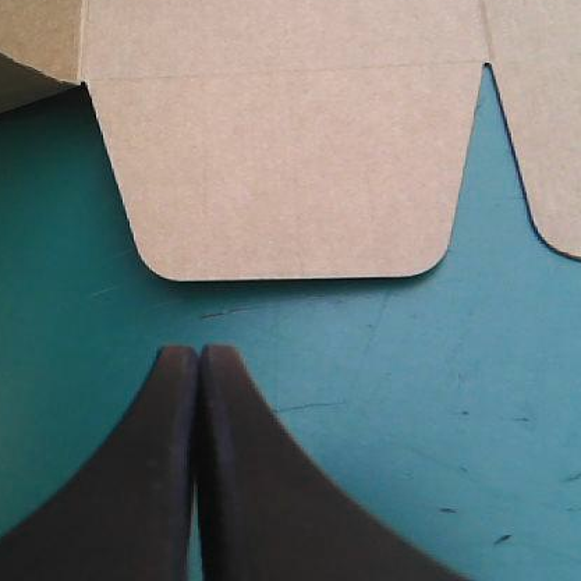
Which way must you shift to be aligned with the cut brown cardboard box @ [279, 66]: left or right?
Right.
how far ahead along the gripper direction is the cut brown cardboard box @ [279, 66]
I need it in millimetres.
About 227mm.
